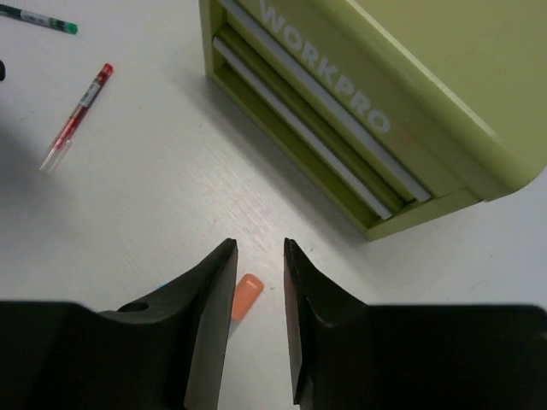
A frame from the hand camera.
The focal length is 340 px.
how much left or right till im lined up with the green-tipped pen at pixel x=38, y=17 Answer: 27cm to the left
How far in the gripper's pointing direction does the green-tipped pen at pixel x=38, y=17 lie beyond the fingertips? Answer: 33cm
